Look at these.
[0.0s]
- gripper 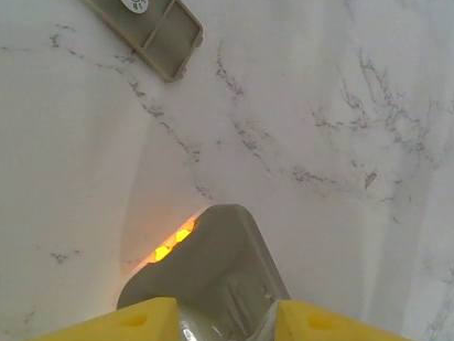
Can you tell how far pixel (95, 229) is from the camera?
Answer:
0.106 m
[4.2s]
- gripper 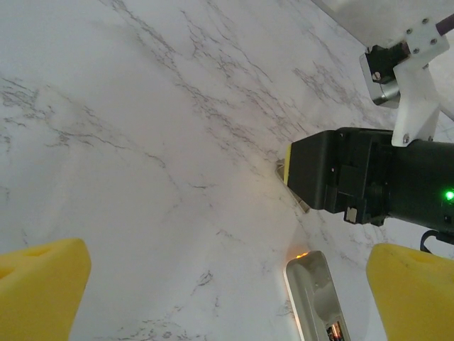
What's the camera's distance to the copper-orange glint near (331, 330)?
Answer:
0.233 m
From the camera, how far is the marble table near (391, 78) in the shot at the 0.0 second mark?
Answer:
0.241 m
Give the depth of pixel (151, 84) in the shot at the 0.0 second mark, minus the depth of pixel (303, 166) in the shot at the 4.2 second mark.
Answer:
-0.095 m
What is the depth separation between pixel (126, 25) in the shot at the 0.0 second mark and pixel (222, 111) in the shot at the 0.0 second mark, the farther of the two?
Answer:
0.026 m
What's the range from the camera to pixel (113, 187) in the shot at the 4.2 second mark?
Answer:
0.192 m
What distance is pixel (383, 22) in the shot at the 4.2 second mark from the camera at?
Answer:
0.490 m
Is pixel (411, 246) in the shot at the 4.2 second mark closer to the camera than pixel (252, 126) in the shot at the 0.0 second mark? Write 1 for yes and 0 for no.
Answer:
0
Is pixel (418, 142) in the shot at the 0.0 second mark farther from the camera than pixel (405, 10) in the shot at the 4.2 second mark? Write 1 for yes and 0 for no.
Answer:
0
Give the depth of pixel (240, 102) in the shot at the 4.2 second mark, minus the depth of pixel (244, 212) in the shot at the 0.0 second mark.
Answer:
0.159 m
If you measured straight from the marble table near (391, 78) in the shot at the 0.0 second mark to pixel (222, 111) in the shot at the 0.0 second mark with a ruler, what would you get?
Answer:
0.139 m
